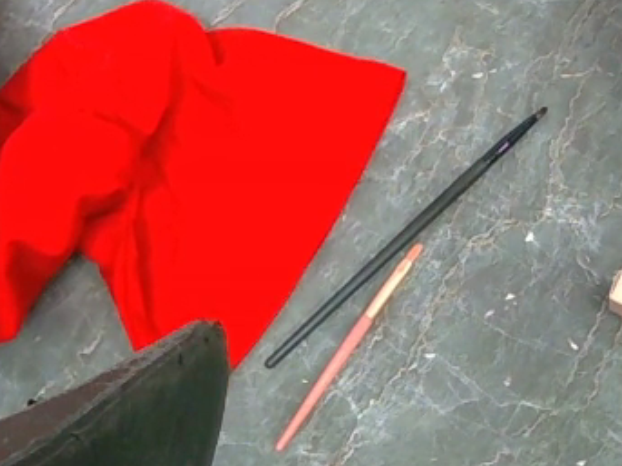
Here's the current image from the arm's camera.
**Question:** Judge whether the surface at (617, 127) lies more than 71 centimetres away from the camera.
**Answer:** No.

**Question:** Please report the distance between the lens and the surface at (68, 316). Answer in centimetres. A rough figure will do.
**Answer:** 39 centimetres.

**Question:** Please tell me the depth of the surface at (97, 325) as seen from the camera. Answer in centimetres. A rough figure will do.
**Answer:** 38 centimetres.

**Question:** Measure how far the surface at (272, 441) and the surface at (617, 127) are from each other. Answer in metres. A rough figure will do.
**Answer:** 0.20 metres.

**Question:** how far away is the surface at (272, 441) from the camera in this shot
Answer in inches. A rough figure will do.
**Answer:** 13 inches.

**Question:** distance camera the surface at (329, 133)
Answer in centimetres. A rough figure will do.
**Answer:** 36 centimetres.

